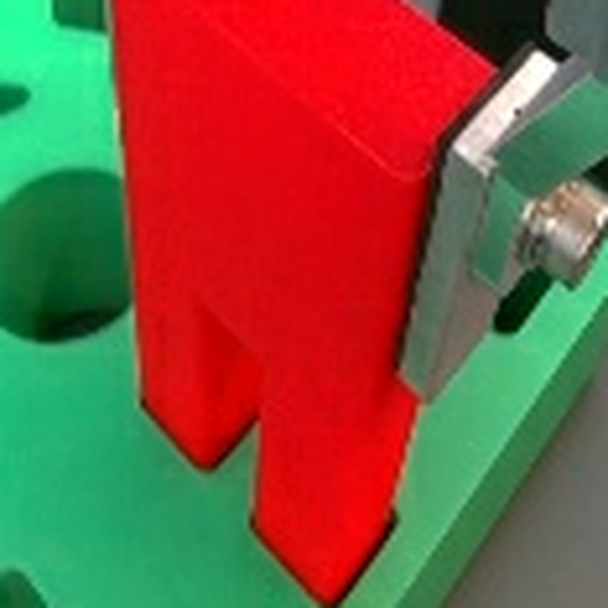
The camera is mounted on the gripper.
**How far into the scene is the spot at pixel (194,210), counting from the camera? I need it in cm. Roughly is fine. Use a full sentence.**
The z-distance from the camera to the spot at pixel (194,210) is 15 cm.

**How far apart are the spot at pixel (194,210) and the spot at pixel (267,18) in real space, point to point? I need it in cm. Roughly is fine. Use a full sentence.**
distance from the spot at pixel (194,210) to the spot at pixel (267,18) is roughly 3 cm

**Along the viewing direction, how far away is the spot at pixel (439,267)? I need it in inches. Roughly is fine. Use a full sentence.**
The depth of the spot at pixel (439,267) is 5 in.

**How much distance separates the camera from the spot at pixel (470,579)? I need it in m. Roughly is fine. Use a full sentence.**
Looking through the camera, the spot at pixel (470,579) is about 0.24 m away.

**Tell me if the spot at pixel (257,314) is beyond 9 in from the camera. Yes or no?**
no

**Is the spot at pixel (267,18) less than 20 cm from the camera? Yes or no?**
yes

